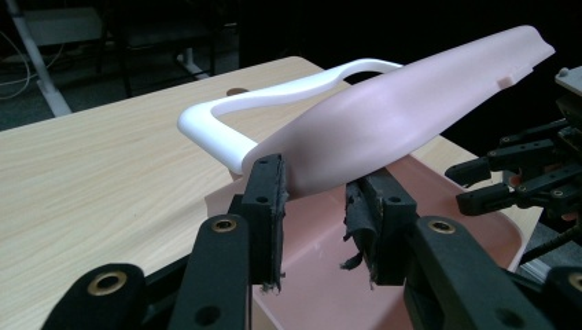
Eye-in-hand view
As for the point at (376, 271) and the point at (41, 145), the farther away is the point at (41, 145).
The estimated depth of the point at (427, 154) from the camera is 530mm.
Looking at the point at (431, 109) and the point at (30, 29), what sits nearer the lens is the point at (431, 109).
The distance between the lens and the point at (28, 36) is 1282mm.
The point at (427, 154) lies at a distance from the point at (30, 29) of about 1707mm.
